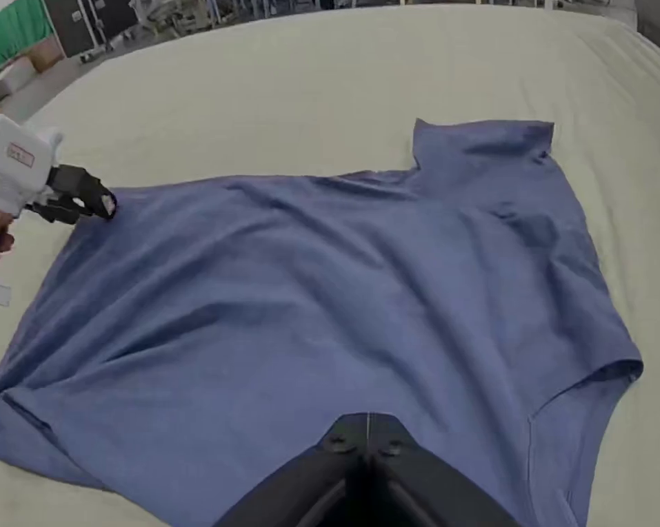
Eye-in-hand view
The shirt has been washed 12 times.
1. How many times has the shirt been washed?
The shirt has been washed 12 times.
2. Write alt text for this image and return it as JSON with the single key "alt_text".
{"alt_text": "A blue garment laid out on a pale surface, with a white and black gripper at its left edge and dark gripper jaws in the foreground."}
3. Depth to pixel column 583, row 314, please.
10.3 in
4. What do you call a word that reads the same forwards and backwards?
A word that reads the same in both directions is called a palindrome.
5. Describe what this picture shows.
A blue shirt lies spread out and slightly rumpled on a pale covered surface, with a white and black gripper at its left edge and dark gripper jaws at the bottom of the view.
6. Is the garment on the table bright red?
No, the garment is a muted blue.
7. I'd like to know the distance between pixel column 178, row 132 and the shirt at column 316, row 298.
18.4 in
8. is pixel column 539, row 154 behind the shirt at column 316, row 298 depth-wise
yes
